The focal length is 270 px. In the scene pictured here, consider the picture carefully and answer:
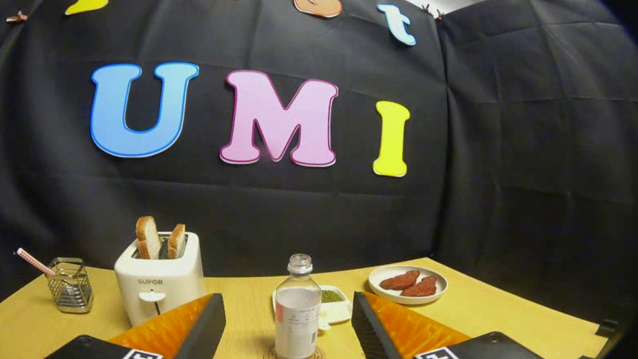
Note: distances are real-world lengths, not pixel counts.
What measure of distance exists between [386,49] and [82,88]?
1.079 metres

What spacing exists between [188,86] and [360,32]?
2.275 ft

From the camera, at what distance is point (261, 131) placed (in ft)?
2.318

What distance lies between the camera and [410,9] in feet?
3.482

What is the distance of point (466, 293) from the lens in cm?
51.4

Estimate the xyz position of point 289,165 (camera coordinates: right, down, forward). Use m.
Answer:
(-0.083, -0.045, 0.744)

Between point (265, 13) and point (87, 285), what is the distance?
99.9cm

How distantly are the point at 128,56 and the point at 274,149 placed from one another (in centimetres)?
54.6

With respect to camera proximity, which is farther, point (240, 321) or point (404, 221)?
point (404, 221)

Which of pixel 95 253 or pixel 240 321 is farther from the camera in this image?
pixel 95 253

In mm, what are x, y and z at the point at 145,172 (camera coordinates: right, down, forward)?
(-436, -25, 567)

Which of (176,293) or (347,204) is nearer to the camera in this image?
(176,293)

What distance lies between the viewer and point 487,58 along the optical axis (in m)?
0.938

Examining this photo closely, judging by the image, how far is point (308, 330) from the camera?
0.287m

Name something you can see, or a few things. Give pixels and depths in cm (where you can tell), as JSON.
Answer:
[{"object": "wire holder", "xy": [70, 285]}, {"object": "bottle", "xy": [297, 314], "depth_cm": 27.9}, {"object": "glossy white toaster", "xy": [159, 282], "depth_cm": 27.0}]

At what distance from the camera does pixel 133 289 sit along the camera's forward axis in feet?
0.839

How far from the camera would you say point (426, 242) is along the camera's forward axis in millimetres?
1034

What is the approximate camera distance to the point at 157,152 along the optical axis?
1.907 feet
